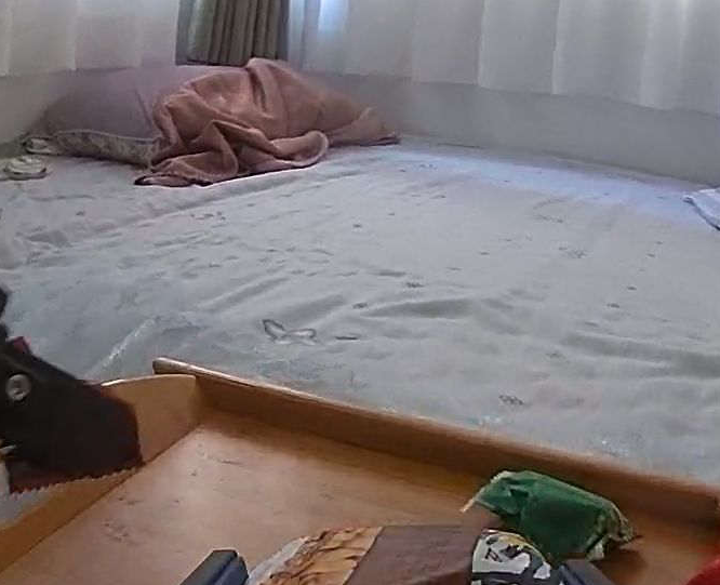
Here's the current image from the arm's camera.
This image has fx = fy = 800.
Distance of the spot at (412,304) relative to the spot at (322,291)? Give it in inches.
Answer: 2.9 in.
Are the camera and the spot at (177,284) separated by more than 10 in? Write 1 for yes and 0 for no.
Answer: 1
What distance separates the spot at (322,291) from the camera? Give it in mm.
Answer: 634 mm.
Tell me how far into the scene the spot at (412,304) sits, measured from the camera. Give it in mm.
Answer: 611 mm.
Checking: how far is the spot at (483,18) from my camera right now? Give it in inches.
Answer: 65.1 in.
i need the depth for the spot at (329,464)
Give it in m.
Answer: 0.359 m.
